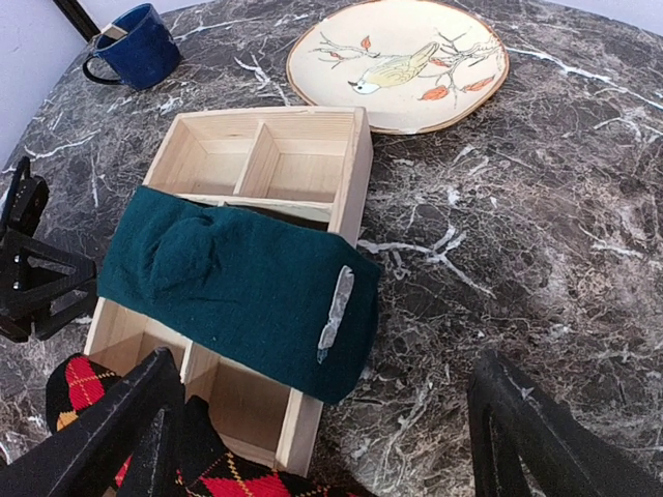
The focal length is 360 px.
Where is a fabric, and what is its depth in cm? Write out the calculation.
Location: (242, 280)
Opposite edges: (216, 351), (275, 220)
Span in pixels = sqrt((275 - 216)^2 + (351 - 220)^2) = 144 px
Real span: about 7.9 cm
Depth = focal length * real span / span in pixels = 360 * 7.9 / 144 = 19.8 cm
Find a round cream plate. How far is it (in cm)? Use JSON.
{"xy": [420, 62], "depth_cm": 28.8}
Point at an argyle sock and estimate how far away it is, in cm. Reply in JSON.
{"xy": [214, 471], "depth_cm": 13.5}
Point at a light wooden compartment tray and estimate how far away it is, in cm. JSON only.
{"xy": [293, 165], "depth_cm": 28.1}
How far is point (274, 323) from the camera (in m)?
0.176
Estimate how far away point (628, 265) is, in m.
0.191
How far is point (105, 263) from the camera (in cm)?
21.4
